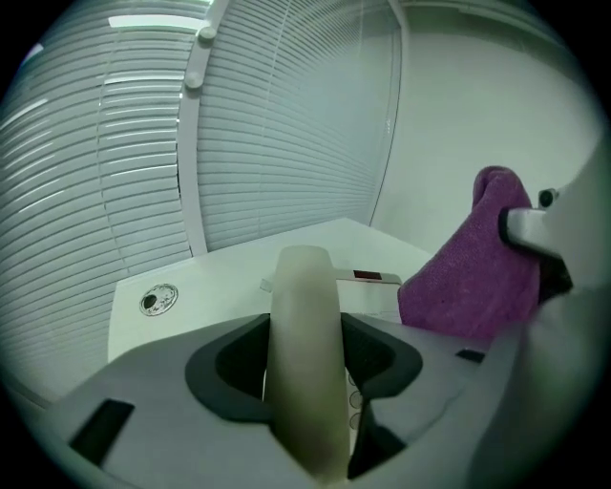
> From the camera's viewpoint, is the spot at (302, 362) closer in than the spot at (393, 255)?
Yes
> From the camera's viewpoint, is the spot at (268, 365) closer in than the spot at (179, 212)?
Yes
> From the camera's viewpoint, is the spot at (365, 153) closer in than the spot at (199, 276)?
No
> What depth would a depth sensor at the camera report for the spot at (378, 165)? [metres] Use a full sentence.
In this image, the depth of the spot at (378, 165) is roughly 0.814 meters.
